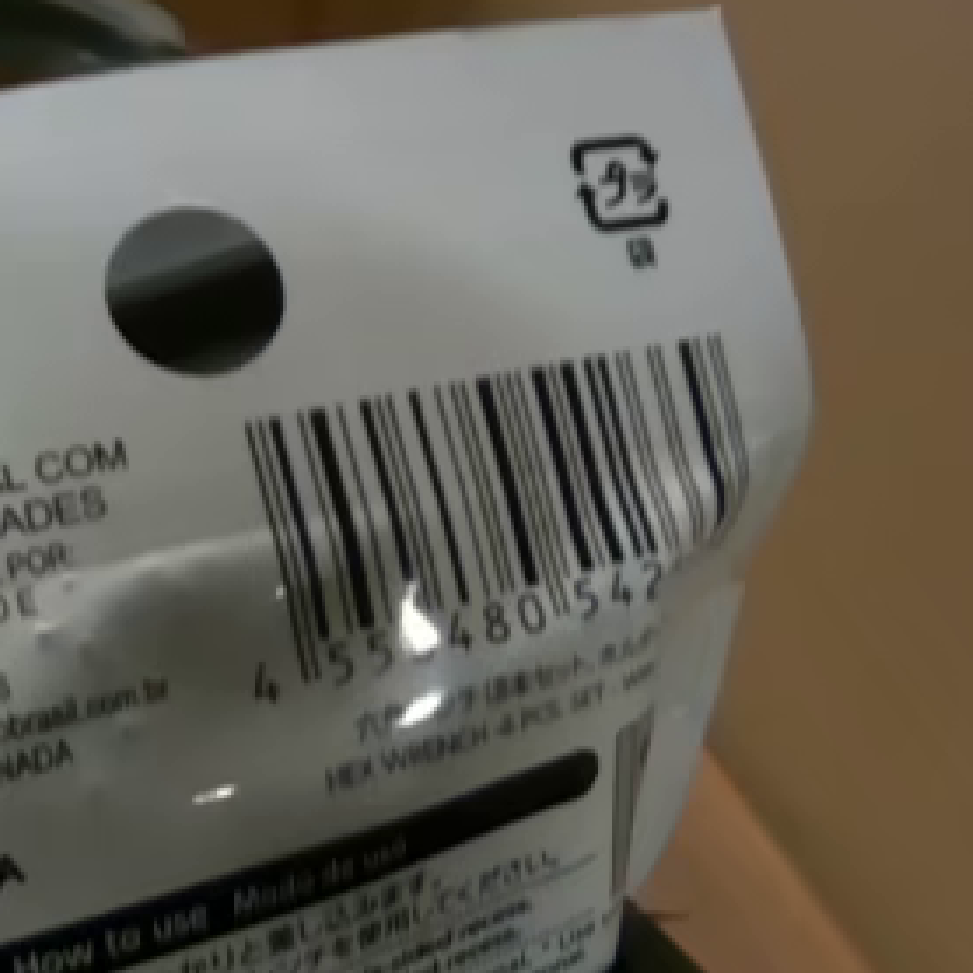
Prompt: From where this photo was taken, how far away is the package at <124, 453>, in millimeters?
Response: 63 mm

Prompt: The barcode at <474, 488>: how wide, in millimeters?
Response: 13 mm

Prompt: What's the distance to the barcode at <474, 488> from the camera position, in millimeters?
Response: 68 mm

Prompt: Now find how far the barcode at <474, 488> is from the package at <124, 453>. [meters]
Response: 0.021 m

